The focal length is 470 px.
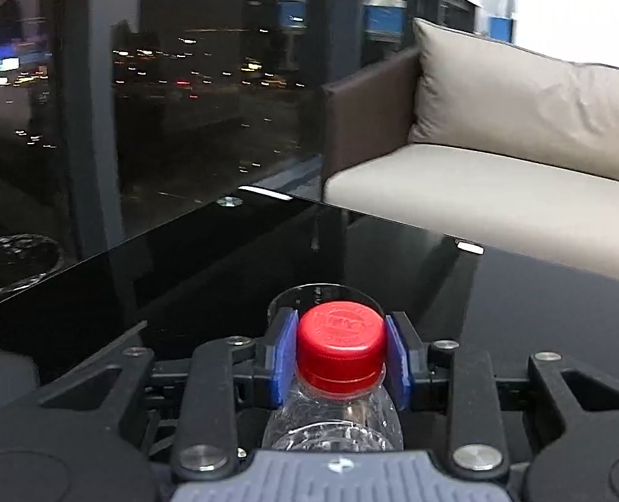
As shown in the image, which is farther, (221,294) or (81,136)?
(81,136)

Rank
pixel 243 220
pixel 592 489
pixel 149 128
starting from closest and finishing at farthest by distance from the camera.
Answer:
pixel 592 489 < pixel 243 220 < pixel 149 128

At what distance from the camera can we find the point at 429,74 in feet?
4.645

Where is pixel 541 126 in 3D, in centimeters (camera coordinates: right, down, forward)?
(71.4, -38.2, 127.6)

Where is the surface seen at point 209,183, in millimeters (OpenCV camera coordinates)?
(-490, -322, 2220)

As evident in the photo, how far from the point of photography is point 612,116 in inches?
45.60

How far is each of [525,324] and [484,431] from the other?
0.529m

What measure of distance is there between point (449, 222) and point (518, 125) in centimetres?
54.1

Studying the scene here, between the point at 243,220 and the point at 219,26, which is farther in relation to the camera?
the point at 219,26

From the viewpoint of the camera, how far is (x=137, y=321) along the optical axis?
0.516 meters

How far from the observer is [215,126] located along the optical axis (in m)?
2.163

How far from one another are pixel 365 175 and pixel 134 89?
1096mm

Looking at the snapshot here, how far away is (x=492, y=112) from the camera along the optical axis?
1343mm

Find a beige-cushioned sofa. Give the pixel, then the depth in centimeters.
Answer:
[565, 193], 106.7 centimeters

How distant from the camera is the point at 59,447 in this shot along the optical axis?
0.058 metres

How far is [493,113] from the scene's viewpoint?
1343mm

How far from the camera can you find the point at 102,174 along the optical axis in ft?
4.661

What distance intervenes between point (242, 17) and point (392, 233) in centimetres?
180.2
